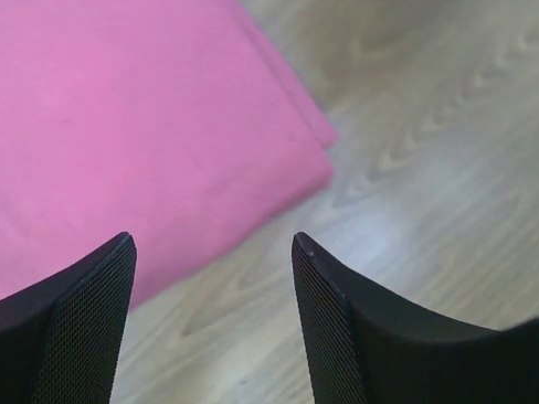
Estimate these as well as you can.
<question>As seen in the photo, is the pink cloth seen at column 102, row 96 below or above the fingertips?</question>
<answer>In the photo, the pink cloth seen at column 102, row 96 is above the fingertips.</answer>
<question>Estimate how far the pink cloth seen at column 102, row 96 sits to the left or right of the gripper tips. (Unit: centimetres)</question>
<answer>Maybe 6.9 cm to the left.</answer>
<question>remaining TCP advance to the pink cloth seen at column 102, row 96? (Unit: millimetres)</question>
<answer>122 mm along the approach axis.</answer>
